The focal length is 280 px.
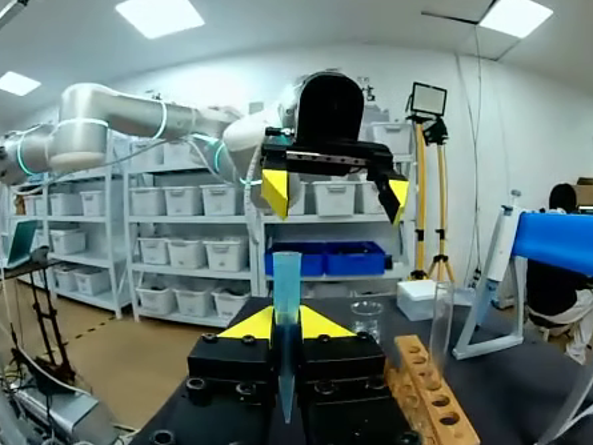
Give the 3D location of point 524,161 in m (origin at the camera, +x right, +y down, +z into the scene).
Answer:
(2.467, -0.606, 2.240)

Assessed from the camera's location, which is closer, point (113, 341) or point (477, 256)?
point (113, 341)

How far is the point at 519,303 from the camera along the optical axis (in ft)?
1.288

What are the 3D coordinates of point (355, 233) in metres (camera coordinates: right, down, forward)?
(0.524, 0.103, 2.483)

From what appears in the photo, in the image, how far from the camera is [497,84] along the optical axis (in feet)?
7.315

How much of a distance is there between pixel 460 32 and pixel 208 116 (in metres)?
2.630

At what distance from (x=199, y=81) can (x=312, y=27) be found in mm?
1276

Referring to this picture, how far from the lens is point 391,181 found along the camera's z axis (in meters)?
0.232

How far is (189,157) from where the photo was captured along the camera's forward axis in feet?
6.816

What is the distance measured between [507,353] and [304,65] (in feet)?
8.918

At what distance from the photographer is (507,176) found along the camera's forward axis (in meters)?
2.271

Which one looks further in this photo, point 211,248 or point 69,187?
point 69,187

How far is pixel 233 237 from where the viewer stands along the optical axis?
2172mm

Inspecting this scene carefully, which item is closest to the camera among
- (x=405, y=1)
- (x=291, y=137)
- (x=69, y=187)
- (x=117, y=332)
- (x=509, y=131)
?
(x=291, y=137)

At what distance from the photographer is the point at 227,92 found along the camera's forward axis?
250.4 centimetres

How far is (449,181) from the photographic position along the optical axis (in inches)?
91.83

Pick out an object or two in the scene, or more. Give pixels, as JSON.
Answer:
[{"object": "clear test tube", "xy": [440, 327]}]

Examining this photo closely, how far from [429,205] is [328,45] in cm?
182.5
